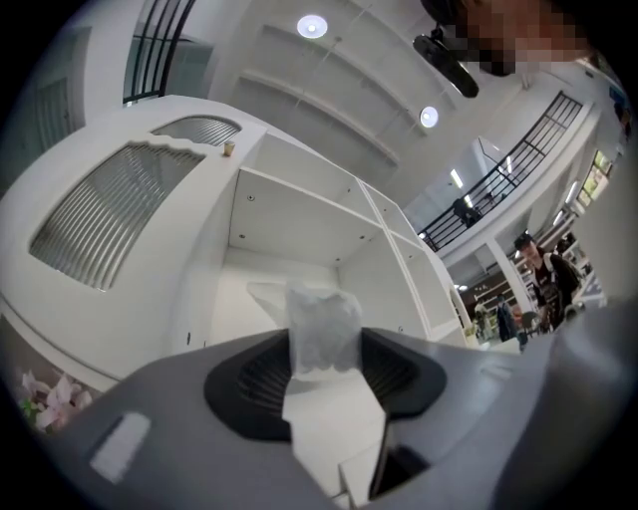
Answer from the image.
what is distance of the spot at pixel (231, 286) to the camera
Answer in cm. Format: JSON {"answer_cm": 35}
Which one is closer to the lens, the spot at pixel (314, 389) or the spot at pixel (439, 236), in this image? Format: JSON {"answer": "spot at pixel (314, 389)"}
How far into the scene is the spot at pixel (451, 283), counting from the camera (cm)? Format: JSON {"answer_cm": 127}
How much distance separates the camera from the spot at pixel (416, 188) (cm)? Format: JSON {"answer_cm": 414}
I want to know how far the spot at pixel (433, 245) is from the camera. Answer in cm. Format: JSON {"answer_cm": 382}
